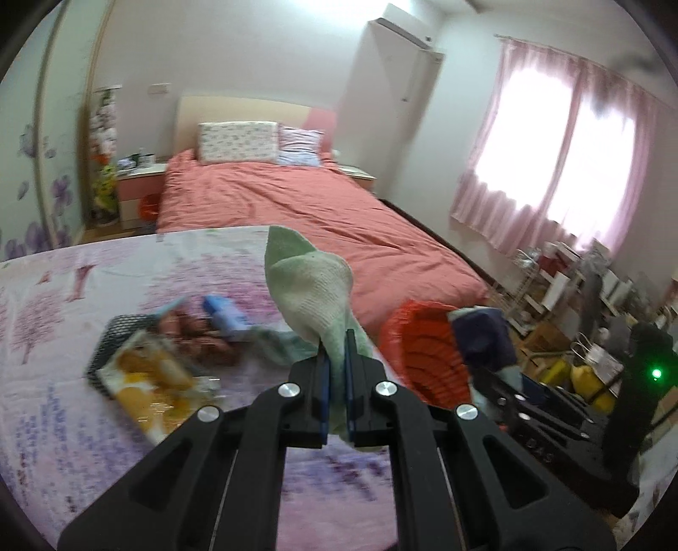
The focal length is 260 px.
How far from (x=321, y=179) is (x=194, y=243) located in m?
1.605

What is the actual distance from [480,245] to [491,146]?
3.385 ft

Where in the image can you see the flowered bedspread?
[64,297]

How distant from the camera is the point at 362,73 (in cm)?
207.3

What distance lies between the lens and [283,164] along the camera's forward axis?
1.978 meters

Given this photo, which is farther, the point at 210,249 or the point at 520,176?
the point at 520,176

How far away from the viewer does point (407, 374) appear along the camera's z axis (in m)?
0.556

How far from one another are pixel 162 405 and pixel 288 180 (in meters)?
1.722

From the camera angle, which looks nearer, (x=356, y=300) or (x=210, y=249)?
(x=210, y=249)

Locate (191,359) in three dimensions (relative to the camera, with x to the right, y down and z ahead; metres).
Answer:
(-0.150, 0.084, 0.228)

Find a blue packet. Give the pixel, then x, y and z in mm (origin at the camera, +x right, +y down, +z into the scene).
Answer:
(225, 314), at (-127, 41, 273)

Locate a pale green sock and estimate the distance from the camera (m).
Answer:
[312,288], 0.125 m

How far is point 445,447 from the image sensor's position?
2.51 inches

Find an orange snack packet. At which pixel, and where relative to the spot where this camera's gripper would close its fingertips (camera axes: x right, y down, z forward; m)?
(153, 377), offset (-0.181, 0.064, 0.064)

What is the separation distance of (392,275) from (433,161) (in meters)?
2.292

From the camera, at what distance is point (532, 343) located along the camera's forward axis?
152.5 centimetres

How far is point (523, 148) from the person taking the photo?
1.729m

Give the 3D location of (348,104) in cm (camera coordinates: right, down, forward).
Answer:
(10.9, -176.2, 225.3)

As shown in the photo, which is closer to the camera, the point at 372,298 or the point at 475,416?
the point at 475,416

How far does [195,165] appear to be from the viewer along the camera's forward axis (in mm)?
1505

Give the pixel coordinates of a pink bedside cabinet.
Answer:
[136, 191]

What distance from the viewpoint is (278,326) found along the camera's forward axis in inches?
13.07
